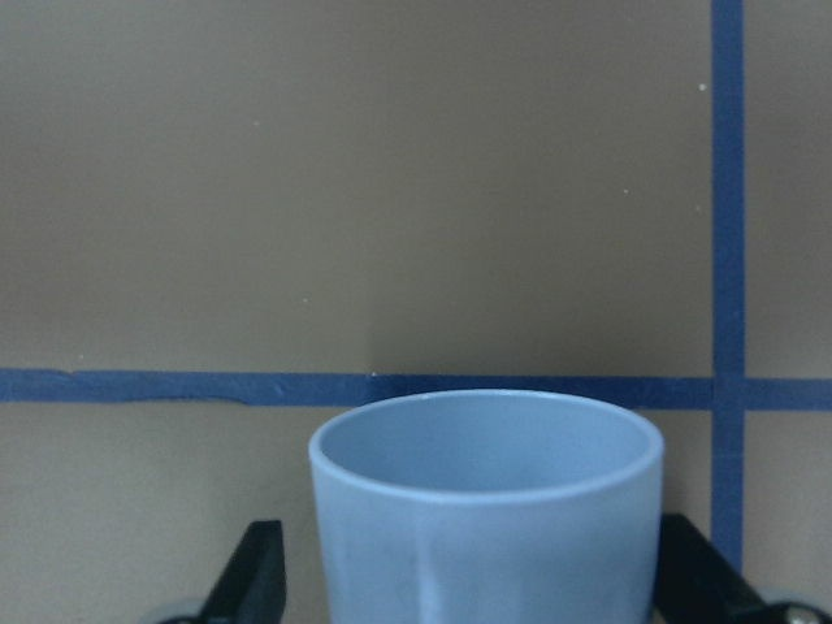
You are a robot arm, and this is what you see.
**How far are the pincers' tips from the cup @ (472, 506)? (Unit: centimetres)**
5 centimetres

